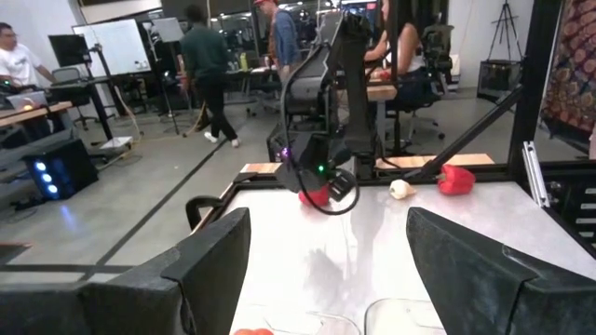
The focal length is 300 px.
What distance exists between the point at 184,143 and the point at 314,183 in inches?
157.71

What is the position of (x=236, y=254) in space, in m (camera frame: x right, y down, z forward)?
(-0.019, 0.024, 0.087)

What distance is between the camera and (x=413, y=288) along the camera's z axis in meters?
0.483

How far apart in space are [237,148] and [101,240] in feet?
5.979

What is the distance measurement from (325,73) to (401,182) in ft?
1.306

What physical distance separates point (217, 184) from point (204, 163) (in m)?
0.658

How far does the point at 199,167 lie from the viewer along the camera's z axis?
333.3 centimetres

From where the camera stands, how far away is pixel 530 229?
57.5 centimetres

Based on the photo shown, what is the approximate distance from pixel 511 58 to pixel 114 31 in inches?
225.94

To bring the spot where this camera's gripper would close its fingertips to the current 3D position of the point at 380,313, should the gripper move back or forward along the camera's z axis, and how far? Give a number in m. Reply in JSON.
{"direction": "forward", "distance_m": 0.341}

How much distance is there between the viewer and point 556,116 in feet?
9.394

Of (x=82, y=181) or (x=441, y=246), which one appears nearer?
(x=441, y=246)

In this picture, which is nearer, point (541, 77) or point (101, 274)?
point (541, 77)

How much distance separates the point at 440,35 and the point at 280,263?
2142mm

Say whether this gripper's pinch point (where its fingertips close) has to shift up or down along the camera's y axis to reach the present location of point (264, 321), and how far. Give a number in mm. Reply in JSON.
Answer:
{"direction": "down", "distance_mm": 213}

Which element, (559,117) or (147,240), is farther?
(559,117)

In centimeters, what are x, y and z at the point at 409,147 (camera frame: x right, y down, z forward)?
(107.4, -22.7, 298.9)

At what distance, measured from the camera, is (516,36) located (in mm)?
4464

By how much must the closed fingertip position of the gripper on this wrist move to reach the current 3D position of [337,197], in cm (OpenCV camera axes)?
(5.7, 3.1, 44.4)

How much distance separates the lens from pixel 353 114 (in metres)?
0.678

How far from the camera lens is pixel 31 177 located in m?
2.930

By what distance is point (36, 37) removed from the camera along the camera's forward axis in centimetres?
395.7

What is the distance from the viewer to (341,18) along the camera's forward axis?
0.524 metres

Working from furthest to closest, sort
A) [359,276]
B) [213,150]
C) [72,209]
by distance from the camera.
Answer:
1. [213,150]
2. [72,209]
3. [359,276]

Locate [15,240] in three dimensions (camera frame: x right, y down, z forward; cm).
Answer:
(-228.4, 56.2, 238.7)

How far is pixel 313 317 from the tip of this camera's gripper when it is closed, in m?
0.404

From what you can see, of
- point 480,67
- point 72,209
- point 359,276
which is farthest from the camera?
point 480,67
